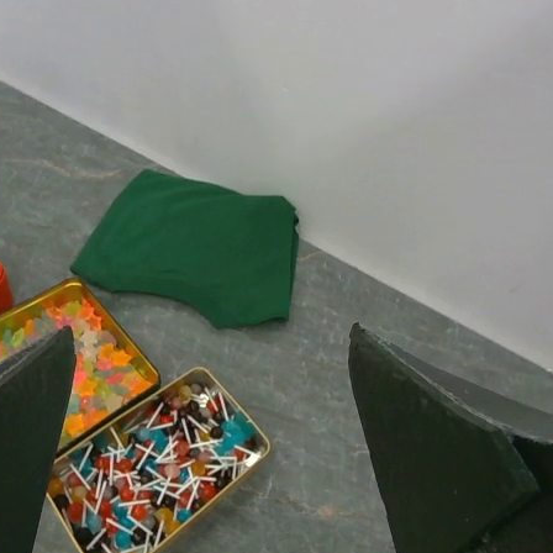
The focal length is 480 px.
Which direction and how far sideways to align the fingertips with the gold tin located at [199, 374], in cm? About 1.6 cm to the left.
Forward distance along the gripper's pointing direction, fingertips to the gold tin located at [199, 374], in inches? It's 6.9 in.
